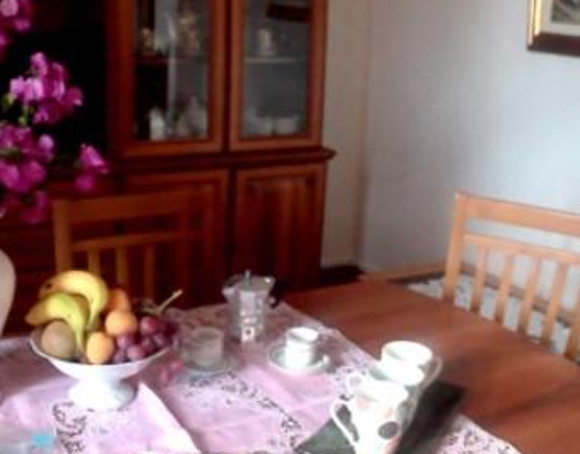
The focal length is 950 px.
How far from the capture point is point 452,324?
2.00 meters

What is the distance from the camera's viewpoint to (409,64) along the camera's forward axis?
3.77 meters

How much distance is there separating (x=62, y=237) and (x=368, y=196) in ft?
7.46

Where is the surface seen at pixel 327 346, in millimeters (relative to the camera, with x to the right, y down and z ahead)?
(71, 231, 1836)

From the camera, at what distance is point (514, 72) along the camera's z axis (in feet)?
10.7

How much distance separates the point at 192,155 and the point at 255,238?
386 mm

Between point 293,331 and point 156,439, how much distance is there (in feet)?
1.32

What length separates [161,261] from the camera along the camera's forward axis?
2891mm

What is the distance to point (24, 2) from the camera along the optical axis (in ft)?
4.61

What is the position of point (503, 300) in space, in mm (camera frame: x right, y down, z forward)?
(461, 162, 2126)

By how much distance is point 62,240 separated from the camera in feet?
6.51

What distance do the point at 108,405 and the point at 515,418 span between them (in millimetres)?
674

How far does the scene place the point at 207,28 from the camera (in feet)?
10.2

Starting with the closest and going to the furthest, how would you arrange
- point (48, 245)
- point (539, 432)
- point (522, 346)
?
point (539, 432) → point (522, 346) → point (48, 245)

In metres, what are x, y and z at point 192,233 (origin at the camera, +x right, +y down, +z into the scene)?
(-0.23, 0.02, 2.18)

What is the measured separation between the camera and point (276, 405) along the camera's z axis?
1.59m

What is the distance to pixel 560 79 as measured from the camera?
3095 millimetres

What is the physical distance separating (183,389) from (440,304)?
72 cm

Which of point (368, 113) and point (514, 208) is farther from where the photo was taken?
point (368, 113)

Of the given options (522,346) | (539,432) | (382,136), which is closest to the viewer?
(539,432)

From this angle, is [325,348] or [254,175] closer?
[325,348]

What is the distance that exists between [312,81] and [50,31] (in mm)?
889
